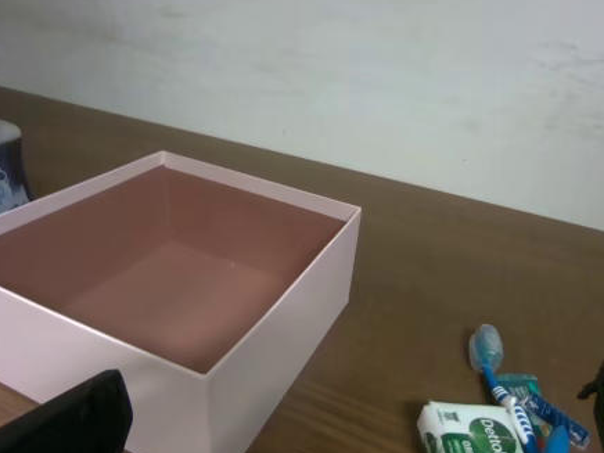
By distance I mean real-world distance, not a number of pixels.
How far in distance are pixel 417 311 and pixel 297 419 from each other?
15.1 cm

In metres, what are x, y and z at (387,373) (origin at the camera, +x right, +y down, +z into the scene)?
(0.062, 0.106, 0.318)

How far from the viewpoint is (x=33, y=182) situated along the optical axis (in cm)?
54.6

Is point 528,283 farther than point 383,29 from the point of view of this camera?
No

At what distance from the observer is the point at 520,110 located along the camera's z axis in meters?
0.520

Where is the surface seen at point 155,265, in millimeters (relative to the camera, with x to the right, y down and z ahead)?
(-130, 35, 417)

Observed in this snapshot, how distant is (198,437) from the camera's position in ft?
0.709

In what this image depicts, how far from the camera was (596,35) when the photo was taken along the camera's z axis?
455mm

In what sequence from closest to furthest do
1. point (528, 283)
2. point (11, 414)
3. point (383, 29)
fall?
1. point (11, 414)
2. point (528, 283)
3. point (383, 29)

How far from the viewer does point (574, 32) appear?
0.463 metres

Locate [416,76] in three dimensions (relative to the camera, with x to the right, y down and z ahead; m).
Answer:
(0.145, -0.189, 0.556)

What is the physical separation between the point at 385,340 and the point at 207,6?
0.526 meters

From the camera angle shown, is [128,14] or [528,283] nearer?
[528,283]

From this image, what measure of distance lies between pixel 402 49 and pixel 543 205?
27.1cm

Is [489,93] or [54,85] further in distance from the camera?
[54,85]

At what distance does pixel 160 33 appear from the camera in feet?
2.254

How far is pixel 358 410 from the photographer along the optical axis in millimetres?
289

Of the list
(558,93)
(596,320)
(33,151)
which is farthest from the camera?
(33,151)

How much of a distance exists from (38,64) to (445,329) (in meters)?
0.816

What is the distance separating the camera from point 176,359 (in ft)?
1.052

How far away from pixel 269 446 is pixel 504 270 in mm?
302

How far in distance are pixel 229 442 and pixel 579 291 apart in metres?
0.366

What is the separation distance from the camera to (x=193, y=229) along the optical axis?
0.433 metres
